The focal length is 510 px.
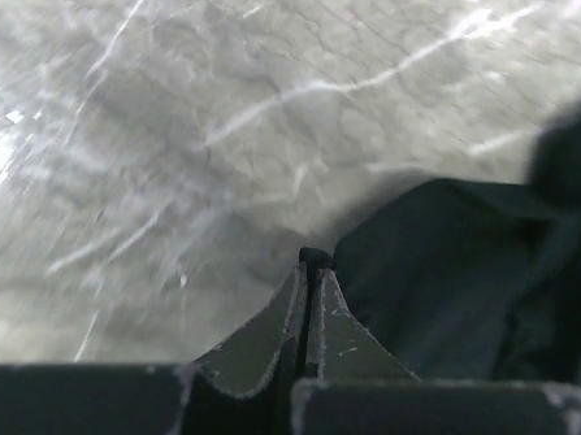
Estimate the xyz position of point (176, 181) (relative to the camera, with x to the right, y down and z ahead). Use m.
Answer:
(-0.034, -0.011, 0.157)

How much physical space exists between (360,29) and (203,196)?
0.07m

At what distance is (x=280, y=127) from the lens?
6.34 inches

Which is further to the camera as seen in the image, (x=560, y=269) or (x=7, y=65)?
(x=560, y=269)

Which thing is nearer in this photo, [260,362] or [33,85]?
[260,362]

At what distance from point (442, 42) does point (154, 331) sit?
0.14 meters

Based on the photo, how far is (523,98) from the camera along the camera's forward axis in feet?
0.62

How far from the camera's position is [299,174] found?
169 mm

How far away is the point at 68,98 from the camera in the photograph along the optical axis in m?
0.14

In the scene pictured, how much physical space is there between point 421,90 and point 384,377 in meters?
0.12

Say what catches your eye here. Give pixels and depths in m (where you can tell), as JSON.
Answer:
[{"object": "black cloth", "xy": [311, 256]}, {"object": "shirt", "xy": [545, 308], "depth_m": 0.219}]

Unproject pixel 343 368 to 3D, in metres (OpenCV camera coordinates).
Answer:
(0.008, 0.023, 0.078)

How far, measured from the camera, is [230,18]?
5.71 inches

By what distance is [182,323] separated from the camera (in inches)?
6.89

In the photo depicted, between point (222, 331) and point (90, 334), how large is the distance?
4.3 cm

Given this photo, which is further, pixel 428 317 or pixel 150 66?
pixel 428 317

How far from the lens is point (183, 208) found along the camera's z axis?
0.16 metres

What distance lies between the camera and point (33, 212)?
0.15 metres
